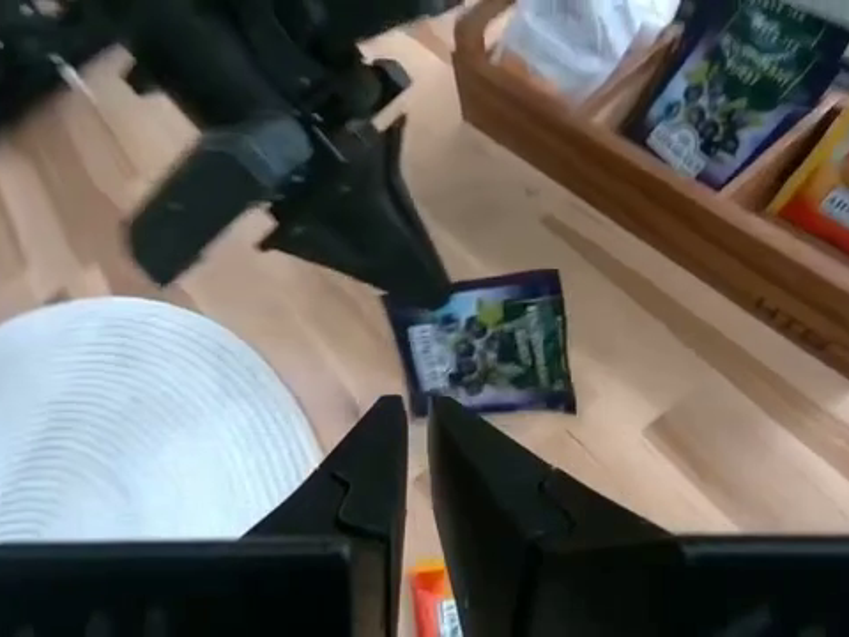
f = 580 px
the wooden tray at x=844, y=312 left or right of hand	right
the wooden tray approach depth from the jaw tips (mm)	101
